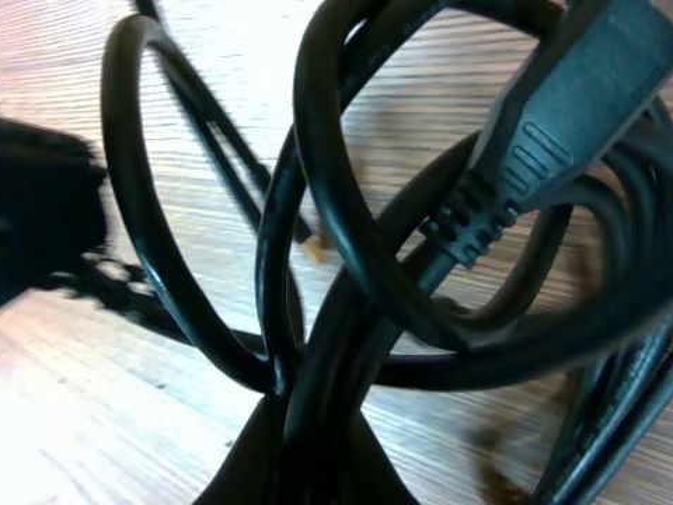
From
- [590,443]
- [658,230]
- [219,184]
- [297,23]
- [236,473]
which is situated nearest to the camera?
[236,473]

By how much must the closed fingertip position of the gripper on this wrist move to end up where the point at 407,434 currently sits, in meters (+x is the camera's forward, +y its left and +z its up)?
(0.073, -0.031, -0.032)

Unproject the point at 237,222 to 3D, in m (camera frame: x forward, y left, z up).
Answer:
(0.189, 0.042, 0.013)

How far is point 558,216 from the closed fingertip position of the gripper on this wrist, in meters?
0.080

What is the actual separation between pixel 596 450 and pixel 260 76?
0.533 feet

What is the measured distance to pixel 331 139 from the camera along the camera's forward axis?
0.069m

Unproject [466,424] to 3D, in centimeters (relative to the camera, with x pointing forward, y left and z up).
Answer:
(15.5, -4.3, -5.8)

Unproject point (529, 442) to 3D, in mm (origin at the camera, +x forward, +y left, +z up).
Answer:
(145, -60, -59)

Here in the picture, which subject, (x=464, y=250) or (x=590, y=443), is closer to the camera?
(x=464, y=250)

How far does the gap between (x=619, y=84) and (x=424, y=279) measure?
4.1cm

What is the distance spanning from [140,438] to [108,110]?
0.252 metres

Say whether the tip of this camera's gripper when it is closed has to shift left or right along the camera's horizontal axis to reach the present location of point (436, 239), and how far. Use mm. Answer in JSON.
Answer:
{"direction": "right", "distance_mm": 23}

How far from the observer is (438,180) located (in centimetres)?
8.0

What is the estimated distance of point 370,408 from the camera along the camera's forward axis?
0.174 meters

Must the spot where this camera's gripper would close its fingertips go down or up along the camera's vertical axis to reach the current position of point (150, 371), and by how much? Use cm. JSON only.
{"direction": "down", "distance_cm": 3.1}

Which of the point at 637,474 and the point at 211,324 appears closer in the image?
the point at 211,324

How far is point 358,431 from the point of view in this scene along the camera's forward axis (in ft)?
0.246

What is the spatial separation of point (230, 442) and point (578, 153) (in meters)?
0.207

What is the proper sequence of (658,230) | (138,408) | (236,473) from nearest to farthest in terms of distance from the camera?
(236,473) → (658,230) → (138,408)

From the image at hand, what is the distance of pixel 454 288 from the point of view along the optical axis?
14.7 cm

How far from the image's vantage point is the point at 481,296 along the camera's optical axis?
5.64 inches

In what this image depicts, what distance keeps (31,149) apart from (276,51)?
116 millimetres

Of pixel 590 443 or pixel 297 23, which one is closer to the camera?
pixel 590 443

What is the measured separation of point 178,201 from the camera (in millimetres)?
206

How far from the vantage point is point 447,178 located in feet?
0.261

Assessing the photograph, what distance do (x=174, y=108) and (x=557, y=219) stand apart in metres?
0.159

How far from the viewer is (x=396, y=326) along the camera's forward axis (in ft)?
0.252
